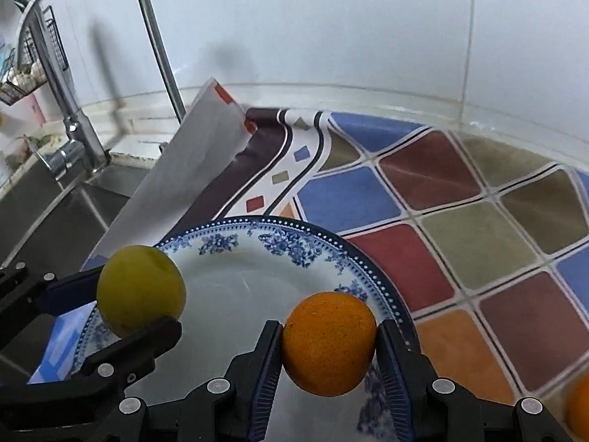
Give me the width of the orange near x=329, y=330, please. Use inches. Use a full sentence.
The real-world width of the orange near x=329, y=330 is close to 1.4 inches.
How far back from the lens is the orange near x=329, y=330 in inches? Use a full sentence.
Looking through the camera, the orange near x=329, y=330 is about 4.2 inches away.
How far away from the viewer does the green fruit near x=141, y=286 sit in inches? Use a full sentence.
From the viewpoint of this photo, the green fruit near x=141, y=286 is 4.9 inches away.
